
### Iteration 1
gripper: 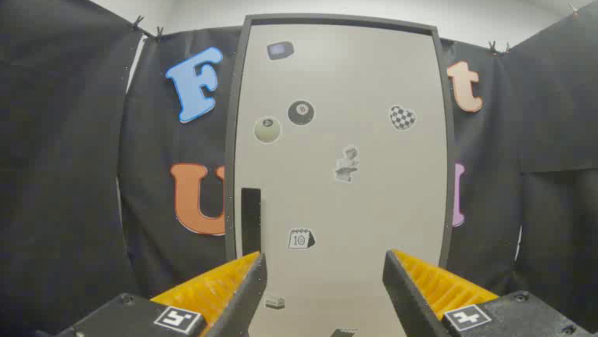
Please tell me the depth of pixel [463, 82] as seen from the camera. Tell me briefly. Around 87.7cm.

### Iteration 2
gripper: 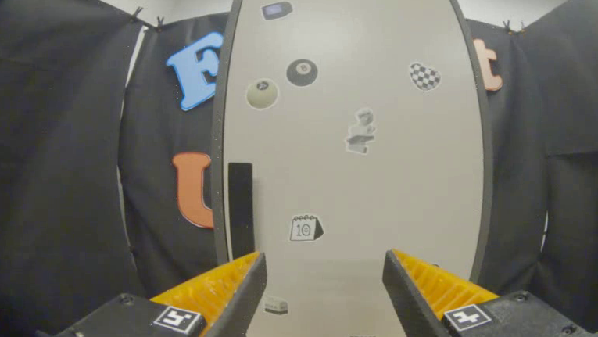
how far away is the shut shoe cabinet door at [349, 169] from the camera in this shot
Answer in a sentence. The shut shoe cabinet door at [349, 169] sits about 30.1cm away.
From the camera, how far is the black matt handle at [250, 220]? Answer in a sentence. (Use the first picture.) It's roughly 36.5cm from the lens.
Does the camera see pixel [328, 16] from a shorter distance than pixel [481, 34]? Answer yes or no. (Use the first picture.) Yes.
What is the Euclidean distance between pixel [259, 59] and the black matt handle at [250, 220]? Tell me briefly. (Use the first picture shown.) Approximately 30.7cm.
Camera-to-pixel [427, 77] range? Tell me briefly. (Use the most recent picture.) Roughly 28.4cm.
